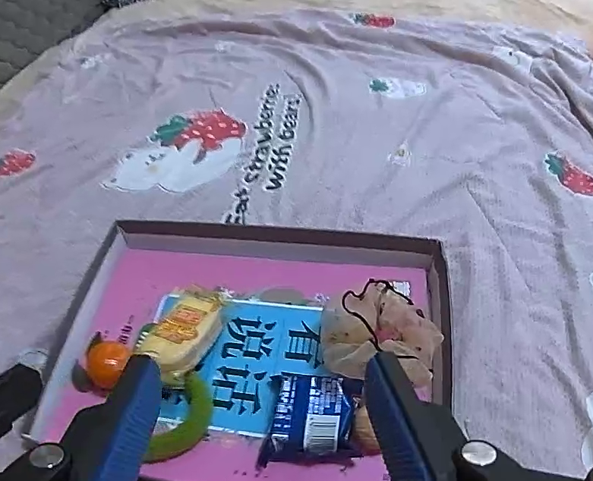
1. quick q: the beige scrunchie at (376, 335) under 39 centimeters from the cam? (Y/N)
Y
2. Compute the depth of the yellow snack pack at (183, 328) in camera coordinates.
Relative to the camera, the yellow snack pack at (183, 328) sits at a depth of 33.0 centimeters.
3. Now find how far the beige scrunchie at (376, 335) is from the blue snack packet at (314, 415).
The beige scrunchie at (376, 335) lies at a distance from the blue snack packet at (314, 415) of about 6.7 centimeters.
